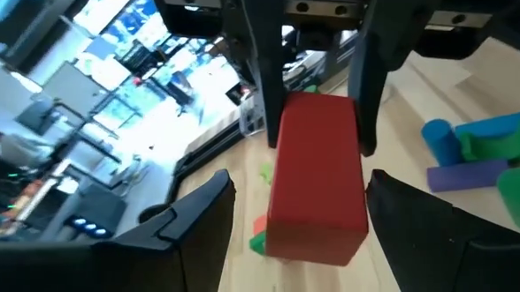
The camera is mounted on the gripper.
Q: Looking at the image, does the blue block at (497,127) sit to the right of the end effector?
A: yes
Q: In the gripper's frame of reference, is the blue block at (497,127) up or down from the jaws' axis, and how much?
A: down 39 mm
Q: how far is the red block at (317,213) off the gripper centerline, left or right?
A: right 3 mm
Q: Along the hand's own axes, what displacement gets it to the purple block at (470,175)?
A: right 191 mm; down 83 mm; forward 164 mm
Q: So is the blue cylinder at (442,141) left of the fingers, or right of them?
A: right
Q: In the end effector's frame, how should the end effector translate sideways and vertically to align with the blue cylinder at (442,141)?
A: right 162 mm; down 49 mm
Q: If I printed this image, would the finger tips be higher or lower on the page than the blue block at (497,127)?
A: lower
